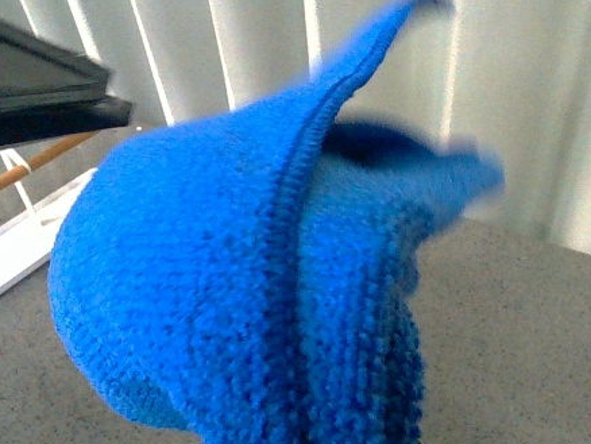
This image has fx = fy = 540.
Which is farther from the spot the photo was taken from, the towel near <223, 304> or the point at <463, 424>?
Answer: point at <463, 424>
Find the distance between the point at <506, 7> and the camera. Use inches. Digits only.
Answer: 18.8
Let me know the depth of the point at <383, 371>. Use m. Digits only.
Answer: 0.069
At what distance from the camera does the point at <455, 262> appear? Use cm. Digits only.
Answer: 55.6
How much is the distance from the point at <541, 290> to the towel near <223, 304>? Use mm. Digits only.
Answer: 505
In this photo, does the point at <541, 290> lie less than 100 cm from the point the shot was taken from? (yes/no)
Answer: yes
